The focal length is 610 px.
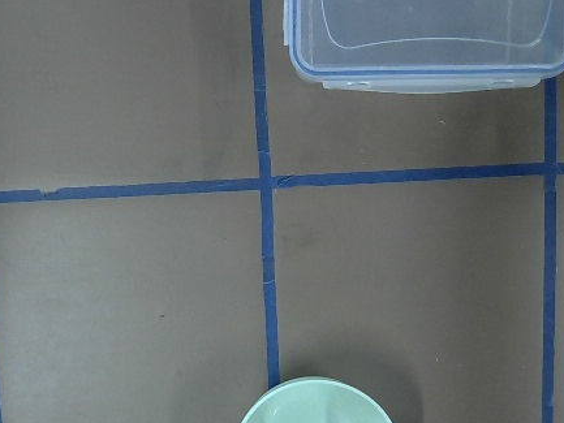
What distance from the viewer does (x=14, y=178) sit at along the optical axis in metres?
0.496

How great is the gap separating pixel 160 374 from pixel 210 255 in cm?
11.3

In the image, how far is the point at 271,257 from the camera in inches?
20.19

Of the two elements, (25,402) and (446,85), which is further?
(25,402)

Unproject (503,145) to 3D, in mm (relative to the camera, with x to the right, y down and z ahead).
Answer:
(182, -54, 517)

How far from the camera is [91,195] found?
1.643 feet

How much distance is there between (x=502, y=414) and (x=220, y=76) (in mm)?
377

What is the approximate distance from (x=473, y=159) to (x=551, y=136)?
6.7 cm

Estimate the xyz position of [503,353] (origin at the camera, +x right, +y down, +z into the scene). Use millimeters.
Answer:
(189, 122, 529)

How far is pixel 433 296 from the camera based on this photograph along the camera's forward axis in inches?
20.57

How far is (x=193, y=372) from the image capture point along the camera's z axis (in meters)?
0.516

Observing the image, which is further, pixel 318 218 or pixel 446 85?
pixel 318 218

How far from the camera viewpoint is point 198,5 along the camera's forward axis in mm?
496

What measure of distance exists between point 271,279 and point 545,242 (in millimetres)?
232

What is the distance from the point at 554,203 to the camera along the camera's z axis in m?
0.523

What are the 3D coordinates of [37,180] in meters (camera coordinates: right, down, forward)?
(-0.205, -0.026, 0.497)

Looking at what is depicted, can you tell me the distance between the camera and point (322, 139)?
50.9 cm

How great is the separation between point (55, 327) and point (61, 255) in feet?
0.206

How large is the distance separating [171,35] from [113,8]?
5.1cm

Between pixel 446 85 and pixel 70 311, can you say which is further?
pixel 70 311

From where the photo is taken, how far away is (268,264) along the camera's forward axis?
51.3cm
